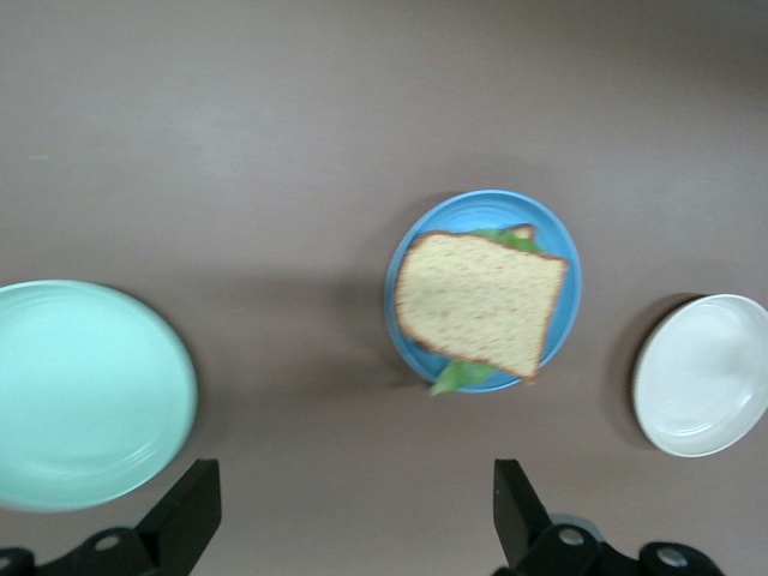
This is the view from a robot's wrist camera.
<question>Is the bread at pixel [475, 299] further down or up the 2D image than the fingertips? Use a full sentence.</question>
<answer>In the 2D image, the bread at pixel [475, 299] appears further up.</answer>
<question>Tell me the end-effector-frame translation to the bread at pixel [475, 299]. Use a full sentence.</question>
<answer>The hand-frame displacement from the fingertips to the bread at pixel [475, 299] is 8.8 cm to the right, 3.4 cm up and 25.6 cm forward.</answer>
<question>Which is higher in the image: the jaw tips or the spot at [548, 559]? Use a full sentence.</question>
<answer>In the image, the jaw tips appear higher than the spot at [548, 559].</answer>
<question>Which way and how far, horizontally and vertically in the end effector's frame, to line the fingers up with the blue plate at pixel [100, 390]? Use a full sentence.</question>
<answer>The alignment correction needed for the blue plate at pixel [100, 390] in the gripper frame is 24.2 cm to the left and 4.4 cm down.</answer>
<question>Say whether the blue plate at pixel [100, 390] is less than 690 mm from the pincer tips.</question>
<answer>Yes</answer>
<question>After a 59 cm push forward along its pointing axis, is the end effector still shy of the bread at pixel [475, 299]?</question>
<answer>No</answer>
